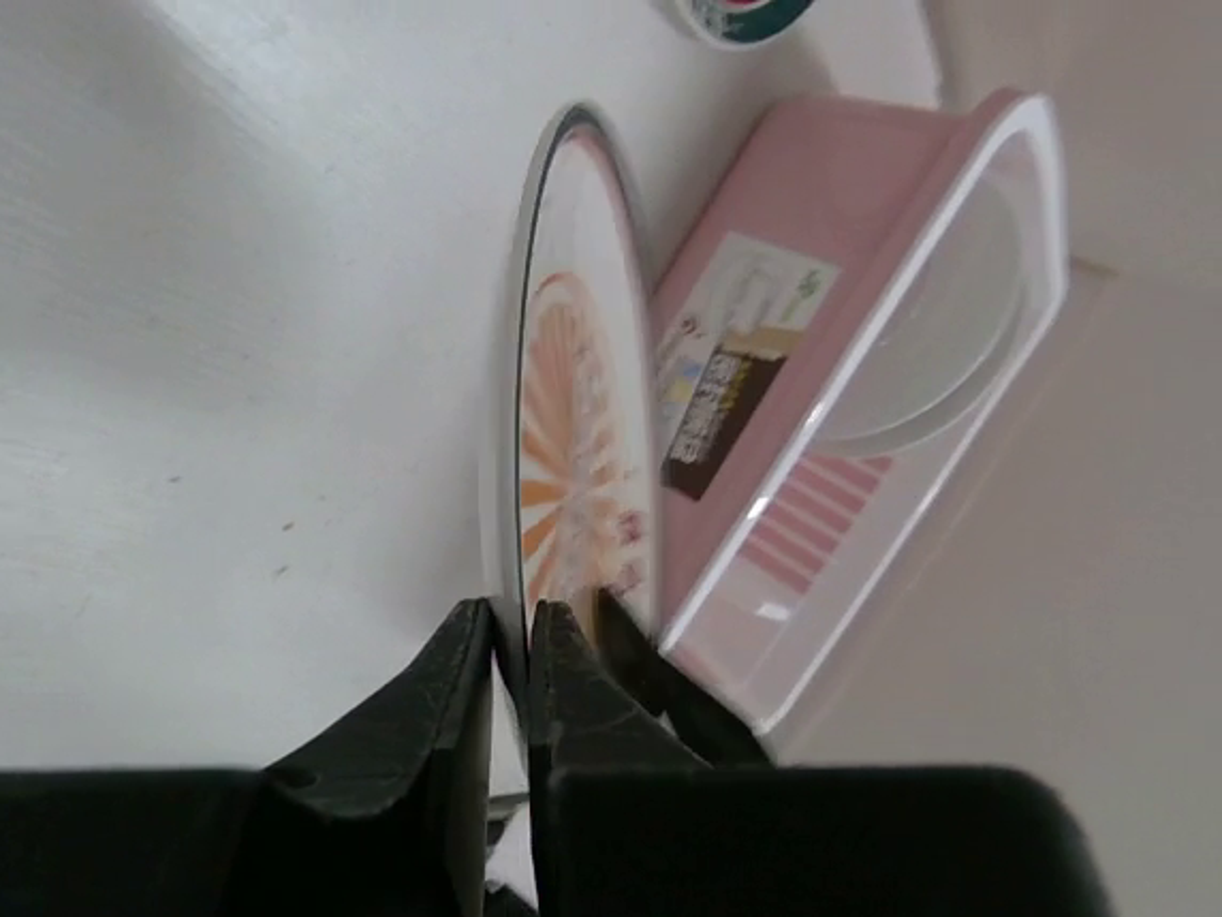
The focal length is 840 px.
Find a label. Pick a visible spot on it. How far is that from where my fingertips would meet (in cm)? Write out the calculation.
Where the fingertips would meet: pixel (511, 616), depth: about 14.9 cm
Label: pixel (755, 300), depth: about 47.7 cm
Ahead = object depth - fingertip depth = 47.7 - 14.9 = 32.8 cm
Right of the fingertips: about 12.6 cm
Down from the fingertips: about -14.4 cm
Straight-line distance = sqrt(ahead^2 + right^2 + down^2) = sqrt(32.8^2 + 12.6^2 + (-14.4)^2) = 38.0 cm
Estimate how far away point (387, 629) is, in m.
0.522
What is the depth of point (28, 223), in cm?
27.5
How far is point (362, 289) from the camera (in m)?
0.380
